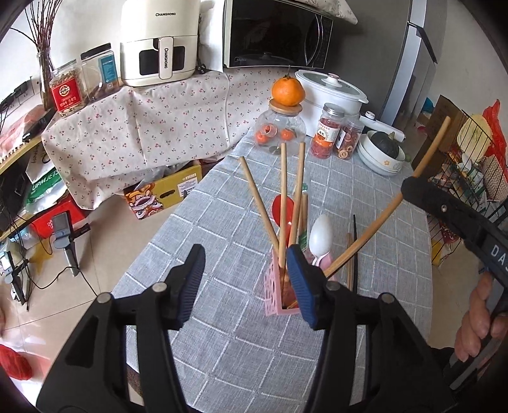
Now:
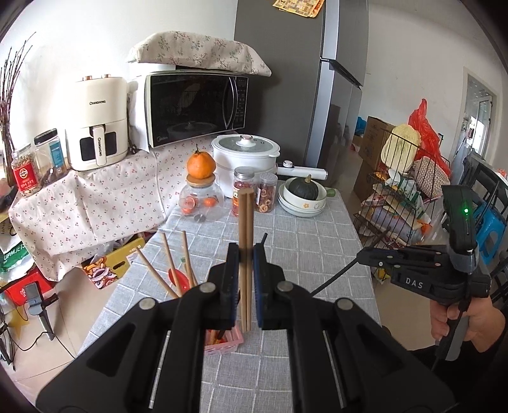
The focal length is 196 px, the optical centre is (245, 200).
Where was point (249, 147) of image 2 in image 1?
[336, 87]
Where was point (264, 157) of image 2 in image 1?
[353, 100]
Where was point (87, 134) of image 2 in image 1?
[150, 46]
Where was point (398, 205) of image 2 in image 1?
[463, 194]
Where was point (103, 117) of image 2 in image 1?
[171, 30]
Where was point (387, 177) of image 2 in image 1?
[459, 161]
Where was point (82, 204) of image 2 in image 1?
[134, 123]
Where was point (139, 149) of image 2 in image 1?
[209, 70]
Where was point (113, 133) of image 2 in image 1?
[182, 48]
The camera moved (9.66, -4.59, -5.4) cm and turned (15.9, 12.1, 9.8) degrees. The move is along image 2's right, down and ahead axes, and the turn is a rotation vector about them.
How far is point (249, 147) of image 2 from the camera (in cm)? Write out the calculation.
In image 1: (336, 87)
Lens distortion: too large to triangulate
Estimated depth ≈ 63.3 cm
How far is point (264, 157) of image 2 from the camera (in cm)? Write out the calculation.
In image 1: (353, 100)
Lens distortion: too large to triangulate
Estimated depth ≈ 58.6 cm
